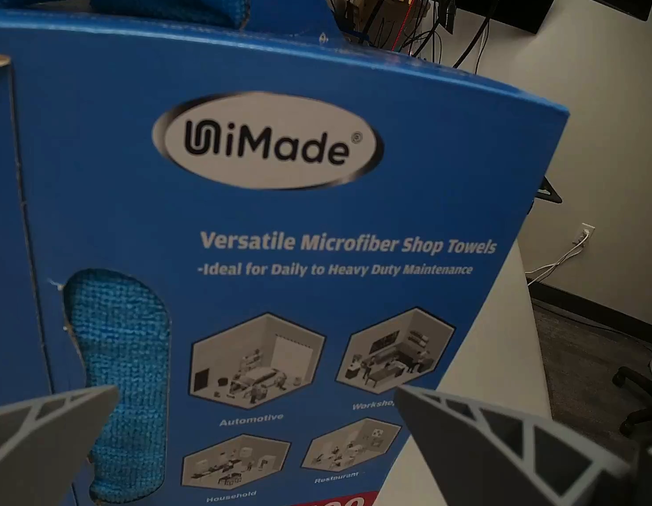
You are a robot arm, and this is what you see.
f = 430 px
### what is distance between the surface at (x=172, y=496) and the surface at (x=604, y=324)
In cm, please. Just the number.
295.4

### Tell me how far into the scene the surface at (x=604, y=324) sits, measured from the camera. In cm, please. Just the number.
255.0

### depth of the surface at (x=367, y=456)
In cm, please. Just the number.
19.9

### Could you estimate how far the surface at (x=569, y=70) is from the camera? In cm, please. Just the number.
212.0

### depth check: the surface at (x=33, y=458) beyond the surface at (x=59, y=235)?
No.

### depth from camera for the surface at (x=490, y=24)
In cm, please. Just the number.
211.1

